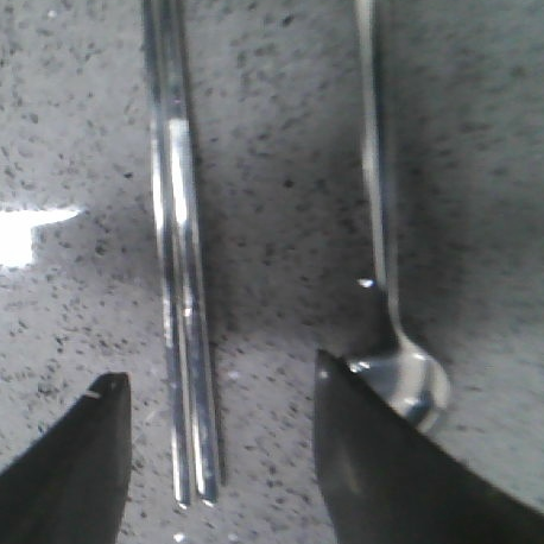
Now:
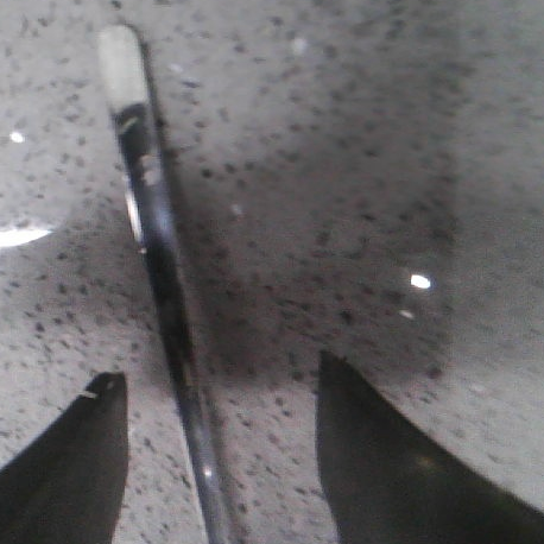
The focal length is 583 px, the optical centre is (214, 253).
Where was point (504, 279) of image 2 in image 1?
out of view
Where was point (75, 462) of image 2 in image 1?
on the gripper
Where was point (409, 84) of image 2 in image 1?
out of view
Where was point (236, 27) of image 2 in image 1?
out of view
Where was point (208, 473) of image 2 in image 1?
[377, 218]
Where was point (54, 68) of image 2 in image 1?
out of view
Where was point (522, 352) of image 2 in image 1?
out of view
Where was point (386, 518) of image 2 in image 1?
on the gripper
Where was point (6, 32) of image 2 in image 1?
out of view
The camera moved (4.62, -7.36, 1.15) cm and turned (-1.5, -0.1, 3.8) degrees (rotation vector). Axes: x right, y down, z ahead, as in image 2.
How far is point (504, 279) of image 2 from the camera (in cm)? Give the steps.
Match in image 1: out of view, so can't triangulate
Depth ~ 14.2 cm
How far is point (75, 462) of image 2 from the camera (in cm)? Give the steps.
Match in image 1: it moves with the camera, so can't triangulate
Depth ~ 8.2 cm
